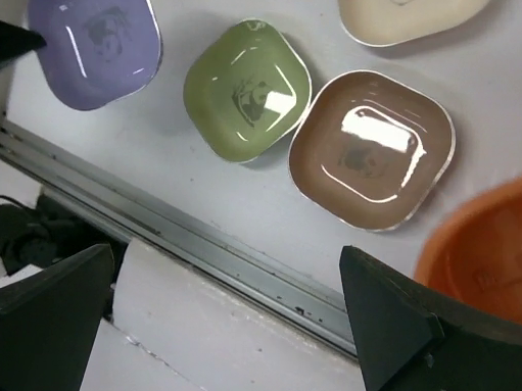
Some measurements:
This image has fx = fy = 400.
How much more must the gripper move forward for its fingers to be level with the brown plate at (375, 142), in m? 0.243
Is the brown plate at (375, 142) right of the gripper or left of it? right
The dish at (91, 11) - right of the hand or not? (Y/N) N
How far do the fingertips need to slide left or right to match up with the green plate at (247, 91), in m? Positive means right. 0.013
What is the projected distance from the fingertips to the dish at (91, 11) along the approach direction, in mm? 332
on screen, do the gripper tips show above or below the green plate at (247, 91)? below
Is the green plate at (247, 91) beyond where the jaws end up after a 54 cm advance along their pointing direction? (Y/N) N
